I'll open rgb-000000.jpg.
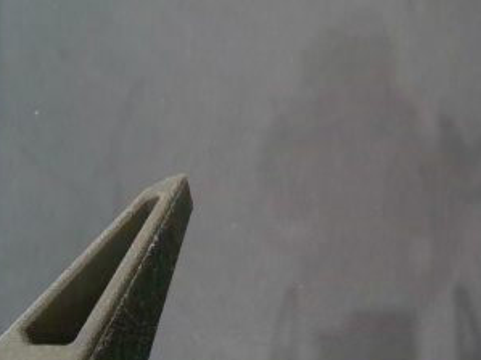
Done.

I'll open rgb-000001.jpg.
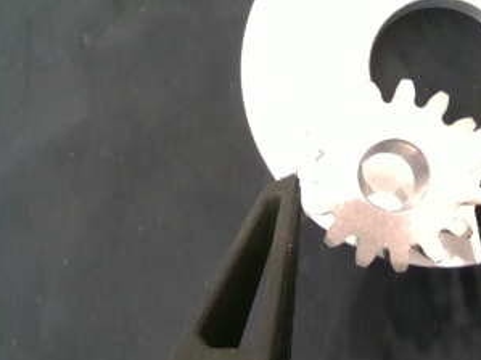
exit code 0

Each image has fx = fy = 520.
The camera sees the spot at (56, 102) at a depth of two hundred three millimetres.
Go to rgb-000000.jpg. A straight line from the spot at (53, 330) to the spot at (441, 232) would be two hundred seventy-three millimetres long.
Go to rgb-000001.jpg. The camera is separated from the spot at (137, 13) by two hundred four millimetres.
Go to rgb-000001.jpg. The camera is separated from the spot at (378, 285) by one hundred seventy-five millimetres.
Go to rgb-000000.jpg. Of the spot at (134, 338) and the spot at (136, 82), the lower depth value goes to the spot at (134, 338).
